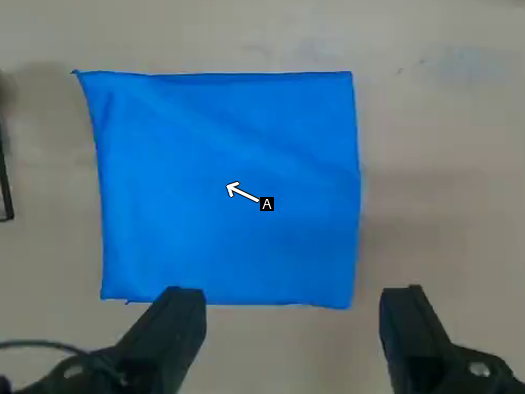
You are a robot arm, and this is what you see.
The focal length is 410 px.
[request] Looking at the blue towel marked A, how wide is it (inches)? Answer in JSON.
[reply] {"estimate_in": 15}
